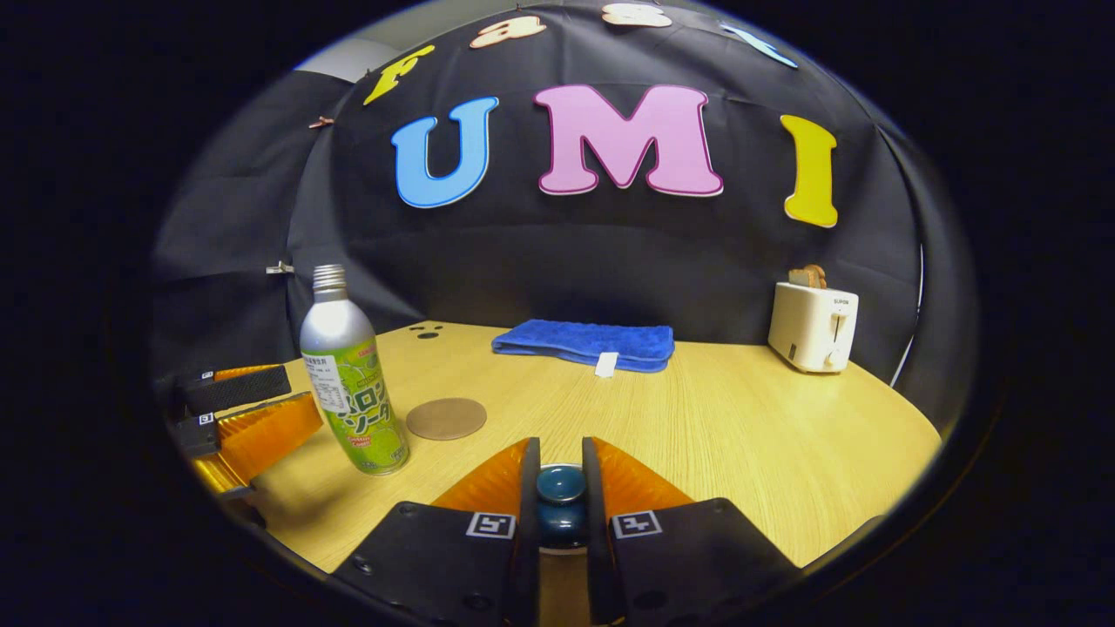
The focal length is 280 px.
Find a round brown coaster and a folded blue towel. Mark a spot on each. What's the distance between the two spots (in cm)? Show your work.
Round brown coaster: at (446, 418), depth ≈ 29.7 cm
Folded blue towel: at (585, 344), depth ≈ 58.9 cm
Gap across the image ≈ 20.6 cm
Depth gap = 58.9 - 29.7 = 29.2 cm
Straight-line distance = sqrt(gap across the image^2 + depth gap^2) = sqrt(20.6^2 + 29.2^2) = 35.7 cm
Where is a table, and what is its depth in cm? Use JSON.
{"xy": [740, 435], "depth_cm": 24.6}
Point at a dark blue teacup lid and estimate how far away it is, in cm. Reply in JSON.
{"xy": [560, 505], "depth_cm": 8.6}
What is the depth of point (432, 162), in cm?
57.8
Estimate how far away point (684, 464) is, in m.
0.217
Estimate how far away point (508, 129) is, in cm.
50.9
